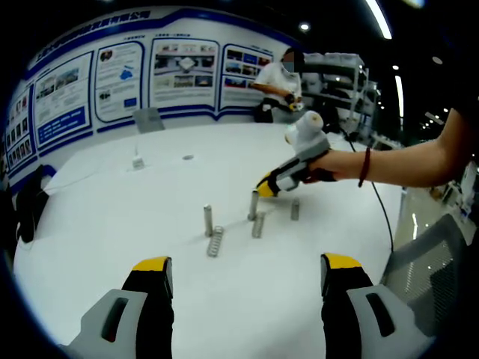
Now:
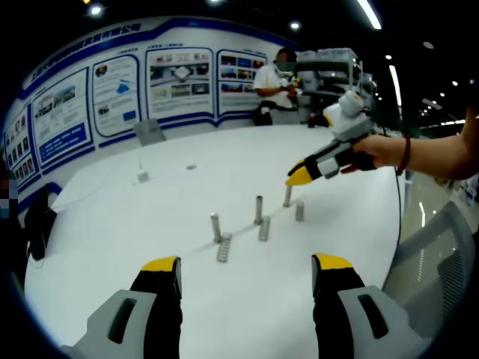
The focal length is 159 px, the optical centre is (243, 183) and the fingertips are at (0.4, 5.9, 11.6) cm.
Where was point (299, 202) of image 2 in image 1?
[294, 200]
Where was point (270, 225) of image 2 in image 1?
[264, 222]
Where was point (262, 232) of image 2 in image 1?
[255, 228]
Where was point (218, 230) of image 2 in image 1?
[210, 223]
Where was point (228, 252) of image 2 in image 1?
[219, 246]
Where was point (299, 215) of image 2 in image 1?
[294, 213]
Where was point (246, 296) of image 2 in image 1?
[237, 293]
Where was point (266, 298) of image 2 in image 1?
[257, 297]
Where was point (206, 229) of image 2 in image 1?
[199, 222]
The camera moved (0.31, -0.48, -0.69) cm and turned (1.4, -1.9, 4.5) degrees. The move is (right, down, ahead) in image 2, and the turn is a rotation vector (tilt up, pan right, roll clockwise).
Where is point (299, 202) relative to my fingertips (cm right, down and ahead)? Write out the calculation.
Same point in image 1: (294, 200)
Lens distortion: small
With the camera's turn undone = (294, 200) rotated by (-1.4, 1.9, -4.5) degrees = (301, 200)
Parallax in x = 301 - 299 = 2 px, too small to triangulate
Depth ≈ 33.4 cm
Right of the camera ≈ 12.4 cm
Down from the camera ≈ 4.2 cm
From the fingertips = (right, down, depth) - fingertips = (12.4, 4.2, 33.4) - (0.4, 5.9, 11.6) = (12.0, -1.7, 21.8) cm
Would the fingertips close on that exact spot? no
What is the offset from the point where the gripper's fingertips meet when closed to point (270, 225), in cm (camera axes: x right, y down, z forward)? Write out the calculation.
Same point in image 1: (264, 222)
Lens distortion: small
With the camera's turn undone = (264, 222) rotated by (-1.4, 1.9, -4.5) degrees = (273, 224)
Parallax in x = 273 - 270 = 3 px, too small to triangulate
Depth ≈ 29.0 cm
Right of the camera ≈ 5.2 cm
Down from the camera ≈ 8.0 cm
From the fingertips = (right, down, depth) - fingertips = (5.2, 8.0, 29.0) - (0.4, 5.9, 11.6) = (4.8, 2.1, 17.4) cm
Would the fingertips close on that exact spot? no
